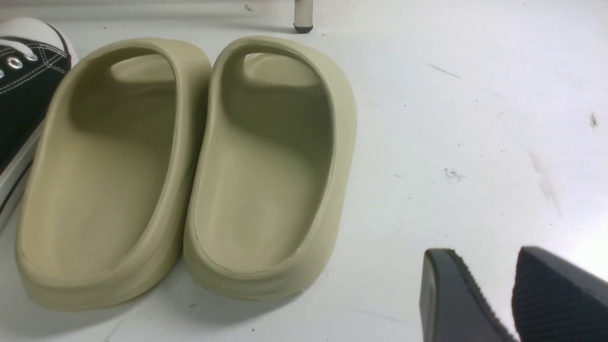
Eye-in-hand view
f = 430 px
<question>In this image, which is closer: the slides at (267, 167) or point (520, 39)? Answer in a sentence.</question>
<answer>The slides at (267, 167) are closer to the camera.</answer>
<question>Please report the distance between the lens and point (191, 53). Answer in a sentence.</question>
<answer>That's 12.8 inches.</answer>
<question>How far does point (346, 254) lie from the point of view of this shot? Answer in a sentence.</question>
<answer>It's about 10.9 inches away.</answer>
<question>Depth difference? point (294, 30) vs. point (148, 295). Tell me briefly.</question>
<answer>Roughly 9.3 inches.</answer>
